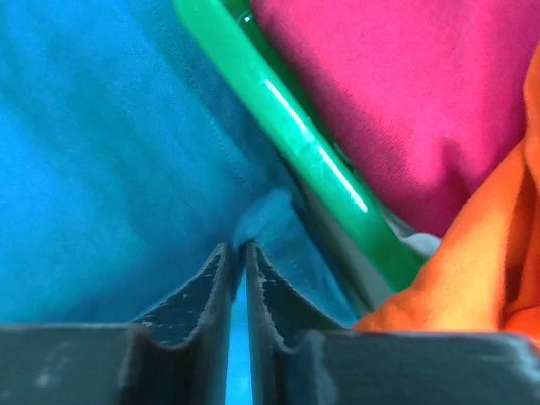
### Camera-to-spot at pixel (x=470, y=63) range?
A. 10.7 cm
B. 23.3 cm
A. 10.7 cm

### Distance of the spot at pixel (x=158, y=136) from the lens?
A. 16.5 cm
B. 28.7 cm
A. 16.5 cm

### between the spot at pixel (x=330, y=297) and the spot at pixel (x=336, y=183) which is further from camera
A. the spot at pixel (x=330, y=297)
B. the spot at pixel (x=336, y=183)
A. the spot at pixel (x=330, y=297)

